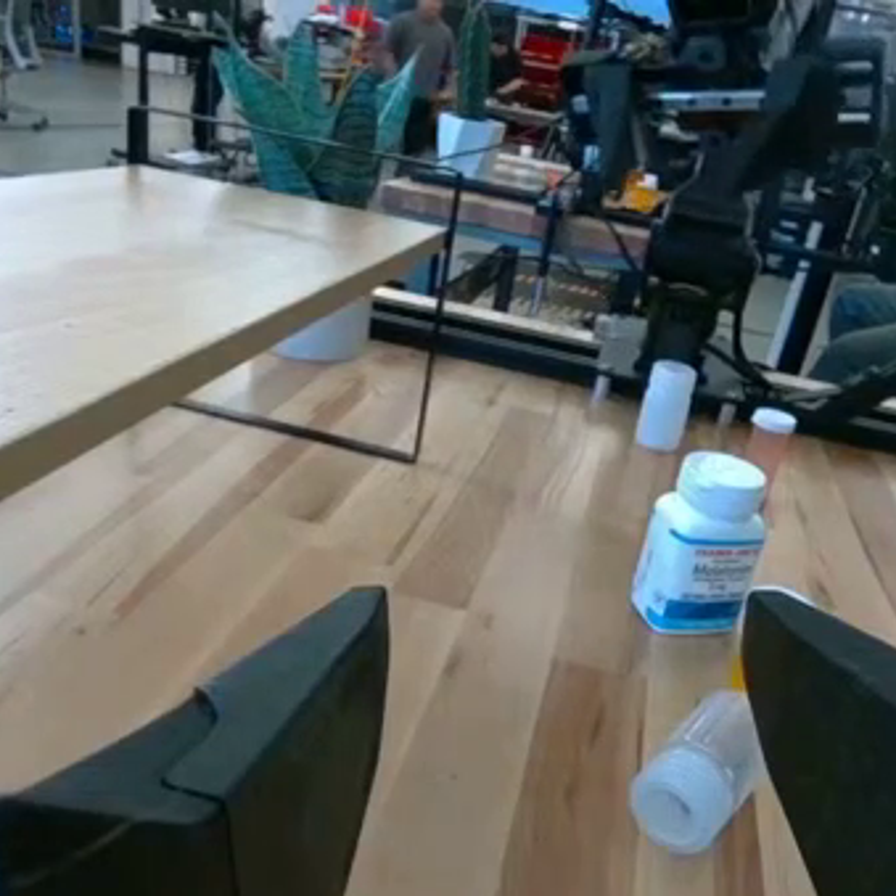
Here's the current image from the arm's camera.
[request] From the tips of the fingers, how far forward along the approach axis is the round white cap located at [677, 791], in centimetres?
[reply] Estimated 14.1 centimetres.
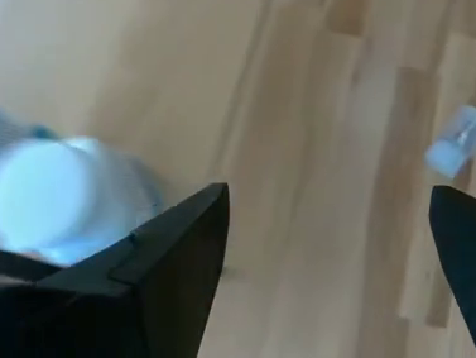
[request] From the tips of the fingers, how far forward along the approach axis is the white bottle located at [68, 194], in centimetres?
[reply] Estimated 3.1 centimetres.
